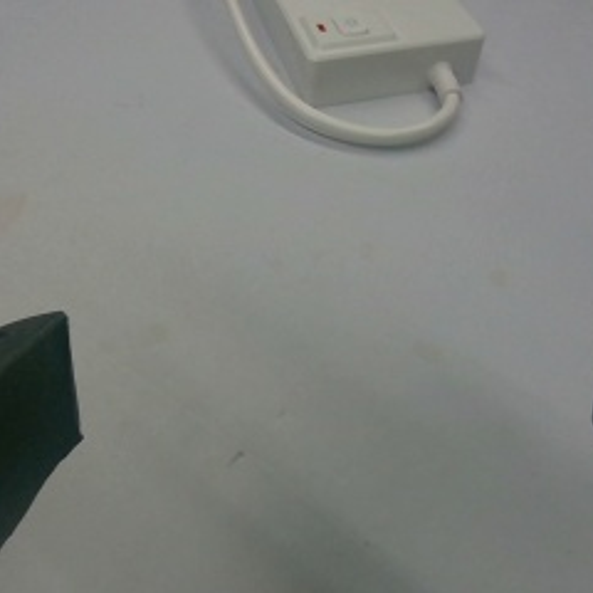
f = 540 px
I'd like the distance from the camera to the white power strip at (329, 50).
23.2 centimetres.
